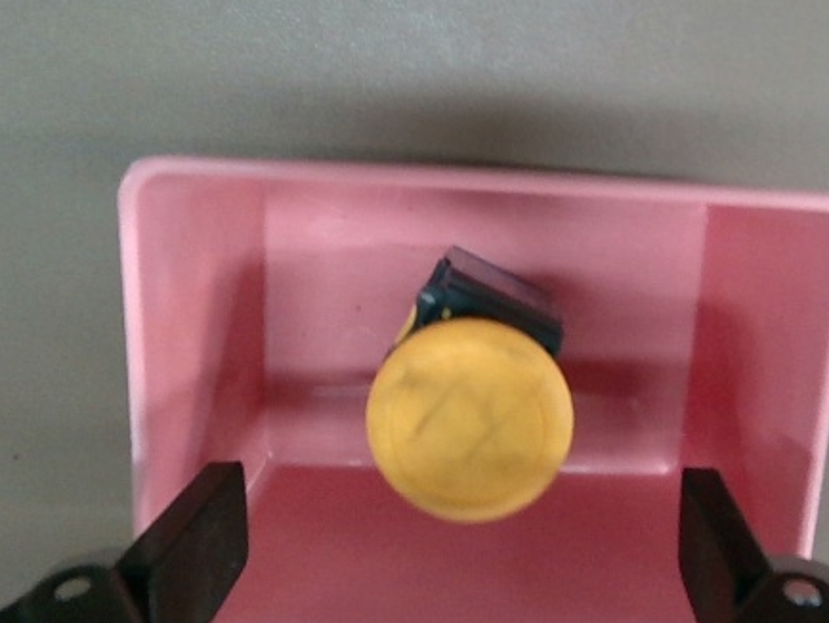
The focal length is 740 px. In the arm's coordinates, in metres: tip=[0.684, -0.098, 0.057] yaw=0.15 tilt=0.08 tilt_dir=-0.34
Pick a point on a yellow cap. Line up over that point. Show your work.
Yellow cap: pixel (468, 409)
Going straight down, the gripper lands at: (467, 390)
Gap right in the image ~ 0.000 m
Gap up in the image ~ 0.028 m (measured in the arm's xy plane; from this camera angle, the point appears below the landing spot)
Image right, in the arm's axes = (cos(yaw), sin(yaw)) = (cos(0.15), sin(0.15)) = (0.989, 0.149)
Image up, in the arm's axes = (-sin(yaw), cos(yaw)) = (-0.149, 0.989)
Move = gap right * image right + gap up * image up = 0.000 * (0.989, 0.149) + 0.028 * (-0.149, 0.989) = (-0.004, 0.028) m
Goal = tip + move = (0.684, -0.098) + (-0.004, 0.028) = (0.680, -0.070) m
Distance to move = sqrt((-0.004)**2 + 0.028**2) = 0.028 m
Lined up before the move (within 0.02 m)? 0.028 >= 0.02, so no
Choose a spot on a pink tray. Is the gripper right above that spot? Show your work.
Pink tray: pixel (274, 276)
Going straight down, the gripper lands at: (467, 390)
Gap right in the image ~ -0.053 m
Gap up in the image ~ 0.036 m
Image right, in the arm's axes = (cos(yaw), sin(yaw)) = (cos(0.15), sin(0.15)) = (0.989, 0.149)
Image up, in the arm's axes = (-sin(yaw), cos(yaw)) = (-0.149, 0.989)
Move = gap right * image right + gap up * image up = -0.053 * (0.989, 0.149) + 0.036 * (-0.149, 0.989) = (-0.058, 0.028) m
Goal = tip + move = (0.684, -0.098) + (-0.058, 0.028) = (0.626, -0.070) m
Distance to move = sqrt((-0.058)**2 + 0.028**2) = 0.064 m
Lined up (within 0.02 m)? 0.064 >= 0.02, so no
